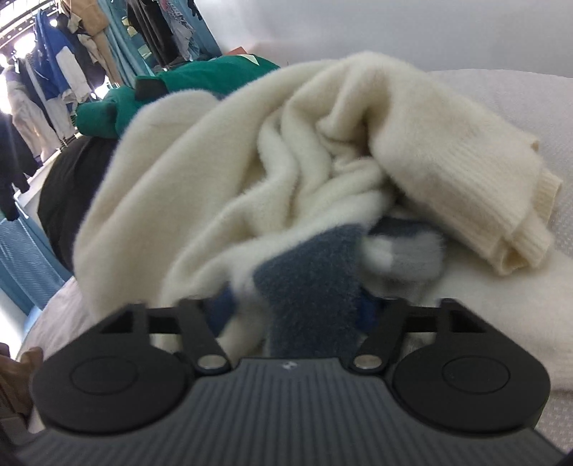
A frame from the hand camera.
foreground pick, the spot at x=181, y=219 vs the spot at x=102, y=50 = spot at x=181, y=219
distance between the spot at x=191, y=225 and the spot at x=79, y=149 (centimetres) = 30
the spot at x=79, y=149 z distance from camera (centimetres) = 30
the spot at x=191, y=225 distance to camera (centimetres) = 21
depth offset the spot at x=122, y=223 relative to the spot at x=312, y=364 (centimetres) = 14
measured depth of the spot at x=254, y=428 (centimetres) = 4
